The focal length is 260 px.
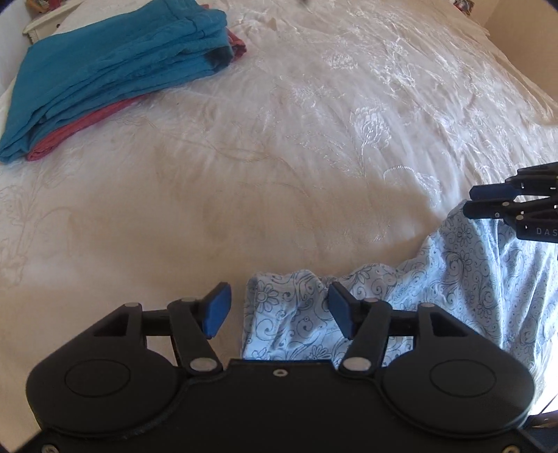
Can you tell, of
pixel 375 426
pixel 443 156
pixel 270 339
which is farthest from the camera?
pixel 443 156

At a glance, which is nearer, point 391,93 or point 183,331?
point 183,331

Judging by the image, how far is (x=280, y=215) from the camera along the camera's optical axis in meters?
0.208

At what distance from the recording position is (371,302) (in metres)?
0.100

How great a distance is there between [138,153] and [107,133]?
0.058 metres

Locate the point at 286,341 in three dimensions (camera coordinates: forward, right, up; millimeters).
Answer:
(141, 3, -66)

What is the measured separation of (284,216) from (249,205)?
2.9 centimetres

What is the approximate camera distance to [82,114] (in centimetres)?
19.6

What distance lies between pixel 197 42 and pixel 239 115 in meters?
0.107

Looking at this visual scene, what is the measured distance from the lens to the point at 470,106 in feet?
1.139

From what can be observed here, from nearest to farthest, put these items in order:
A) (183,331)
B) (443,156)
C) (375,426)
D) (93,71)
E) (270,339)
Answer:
(375,426) < (183,331) < (270,339) < (93,71) < (443,156)

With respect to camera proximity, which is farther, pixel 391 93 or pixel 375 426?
pixel 391 93

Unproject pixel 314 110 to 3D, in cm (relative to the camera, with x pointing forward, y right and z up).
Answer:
(25.6, 3.5, 12.4)

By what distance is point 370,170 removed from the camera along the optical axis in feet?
0.787

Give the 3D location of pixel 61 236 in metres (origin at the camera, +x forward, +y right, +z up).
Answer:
(0.164, -0.188, -0.008)

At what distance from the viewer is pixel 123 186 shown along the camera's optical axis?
19.6cm

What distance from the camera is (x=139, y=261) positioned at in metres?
0.176

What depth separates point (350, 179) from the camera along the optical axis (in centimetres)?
23.2

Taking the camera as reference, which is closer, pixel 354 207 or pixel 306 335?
pixel 306 335

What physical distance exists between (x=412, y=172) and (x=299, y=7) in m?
0.413

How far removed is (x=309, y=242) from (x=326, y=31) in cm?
38.0

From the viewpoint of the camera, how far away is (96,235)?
17.4 cm

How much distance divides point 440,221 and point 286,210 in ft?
0.543
